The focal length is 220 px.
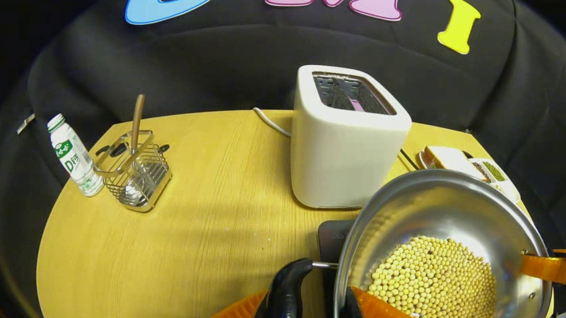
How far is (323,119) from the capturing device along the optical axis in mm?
198

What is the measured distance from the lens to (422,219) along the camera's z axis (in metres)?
0.194

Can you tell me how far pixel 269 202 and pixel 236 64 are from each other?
446 mm

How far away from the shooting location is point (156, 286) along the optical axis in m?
0.198

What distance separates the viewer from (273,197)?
321 mm

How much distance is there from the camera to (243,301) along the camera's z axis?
104 millimetres

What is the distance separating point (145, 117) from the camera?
591 mm

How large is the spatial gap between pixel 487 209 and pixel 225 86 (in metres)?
0.656

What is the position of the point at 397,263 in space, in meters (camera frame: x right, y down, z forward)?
(0.115, 0.116, 0.169)

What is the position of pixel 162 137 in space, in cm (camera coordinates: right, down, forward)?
(-28.8, -7.0, 45.9)

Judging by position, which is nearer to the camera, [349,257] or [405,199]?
[349,257]

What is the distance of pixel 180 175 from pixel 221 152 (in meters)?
0.094

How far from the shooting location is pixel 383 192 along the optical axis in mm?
161

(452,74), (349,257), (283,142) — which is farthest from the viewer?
(452,74)

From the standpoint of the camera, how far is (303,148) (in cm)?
23.8

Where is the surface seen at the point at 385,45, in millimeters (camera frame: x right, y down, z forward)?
(274, -391, 488)

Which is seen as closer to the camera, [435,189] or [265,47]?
[435,189]

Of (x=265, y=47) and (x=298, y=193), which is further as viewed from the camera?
(x=265, y=47)

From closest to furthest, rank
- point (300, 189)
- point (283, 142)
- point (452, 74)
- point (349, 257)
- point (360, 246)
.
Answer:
point (349, 257) < point (360, 246) < point (300, 189) < point (283, 142) < point (452, 74)

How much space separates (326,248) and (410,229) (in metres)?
0.099

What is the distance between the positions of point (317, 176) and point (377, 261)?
0.128m

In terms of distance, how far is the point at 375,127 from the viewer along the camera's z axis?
19.6 centimetres

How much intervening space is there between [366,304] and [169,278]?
246 millimetres
